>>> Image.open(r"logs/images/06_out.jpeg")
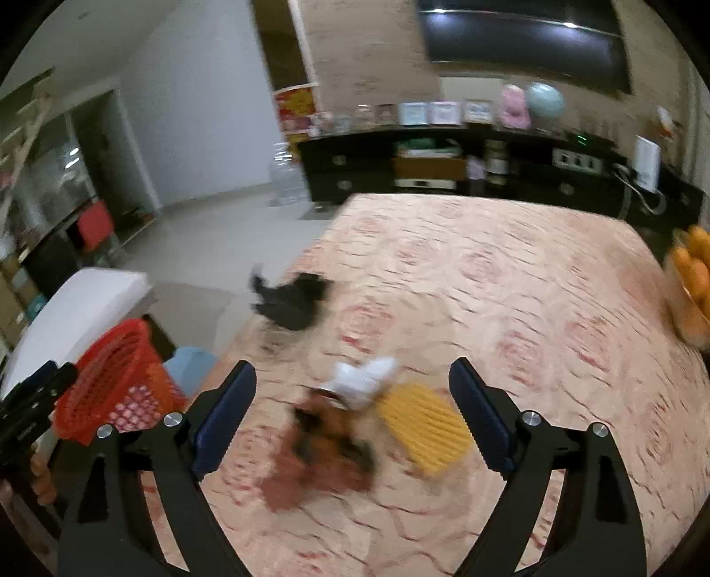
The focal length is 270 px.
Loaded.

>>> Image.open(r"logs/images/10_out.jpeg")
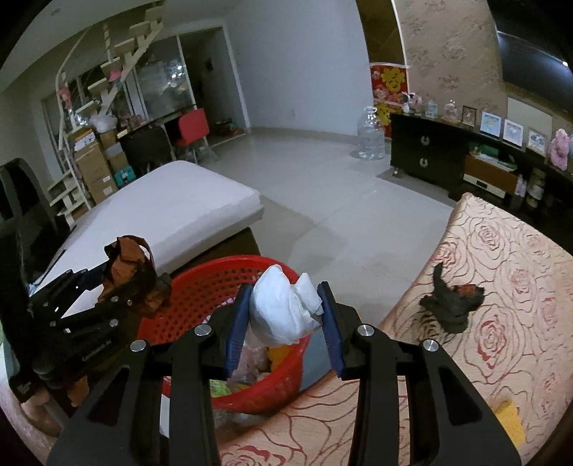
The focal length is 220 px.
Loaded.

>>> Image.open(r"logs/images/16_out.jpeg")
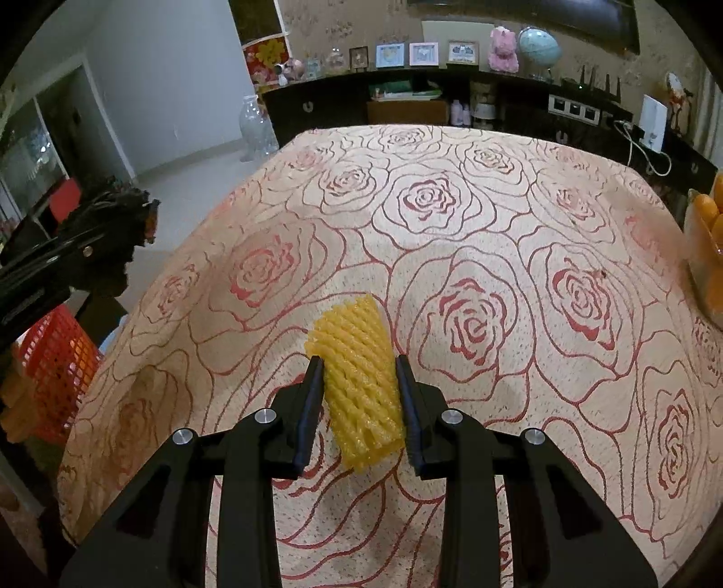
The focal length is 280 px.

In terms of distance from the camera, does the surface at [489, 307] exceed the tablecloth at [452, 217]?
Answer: no
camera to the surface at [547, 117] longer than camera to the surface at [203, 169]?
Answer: no
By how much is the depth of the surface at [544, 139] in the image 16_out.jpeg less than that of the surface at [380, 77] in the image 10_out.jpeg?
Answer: 52.7 cm
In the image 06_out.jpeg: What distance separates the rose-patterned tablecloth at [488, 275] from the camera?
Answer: 31.7 cm
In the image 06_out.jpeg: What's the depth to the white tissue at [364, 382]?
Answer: 21.6 cm
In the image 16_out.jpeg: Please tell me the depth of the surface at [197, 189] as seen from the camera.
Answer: 149.9 cm
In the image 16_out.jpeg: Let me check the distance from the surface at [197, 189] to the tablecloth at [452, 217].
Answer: 181.8 cm
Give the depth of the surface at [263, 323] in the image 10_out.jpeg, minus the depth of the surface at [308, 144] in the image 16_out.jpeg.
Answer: -30.9 cm
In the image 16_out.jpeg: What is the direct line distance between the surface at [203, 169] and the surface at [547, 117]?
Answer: 222.2 cm
